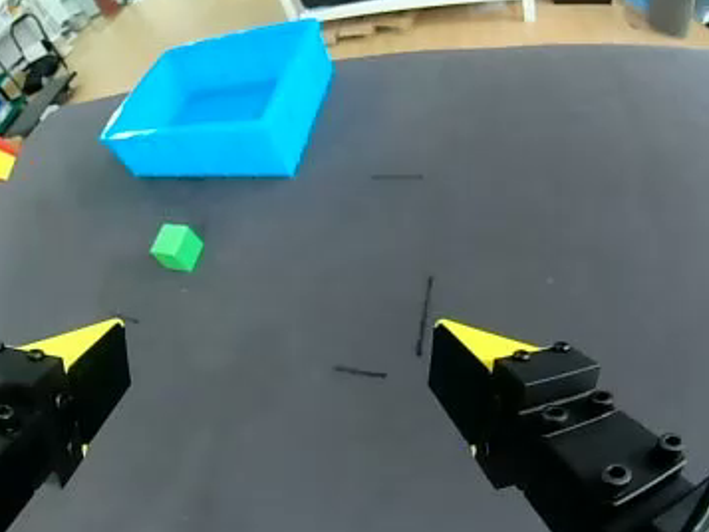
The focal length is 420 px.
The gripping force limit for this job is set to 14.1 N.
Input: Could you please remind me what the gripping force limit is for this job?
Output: The gripping force limit for this job is 14.1 N.
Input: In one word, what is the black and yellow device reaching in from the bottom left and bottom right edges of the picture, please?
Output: Gripper
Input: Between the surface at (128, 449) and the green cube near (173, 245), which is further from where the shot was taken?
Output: the green cube near (173, 245)
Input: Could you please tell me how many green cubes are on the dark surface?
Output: There is one green cube on the dark surface.
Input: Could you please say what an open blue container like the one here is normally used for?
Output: It is normally used for holding or storing small items.
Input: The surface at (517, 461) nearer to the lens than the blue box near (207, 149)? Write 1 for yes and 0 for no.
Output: 1
